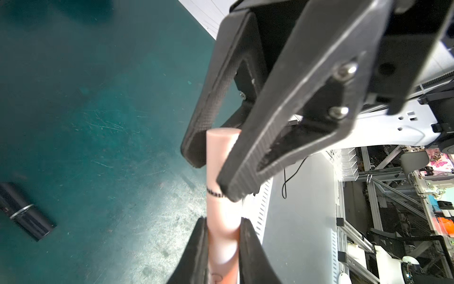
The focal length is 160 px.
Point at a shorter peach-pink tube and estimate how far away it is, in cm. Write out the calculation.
Pixel: (223, 210)
Opposite edges: (207, 206), (241, 205)
Size in pixels = √((241 − 207)² + (206 − 205)²) = 34 px
Physical size ≈ 1.8 cm
Depth = focal length × physical size ÷ size in pixels = 160 × 1.8 ÷ 34 = 8.5 cm
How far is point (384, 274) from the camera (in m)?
0.67
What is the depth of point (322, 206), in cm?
61.2
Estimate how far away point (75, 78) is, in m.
0.26
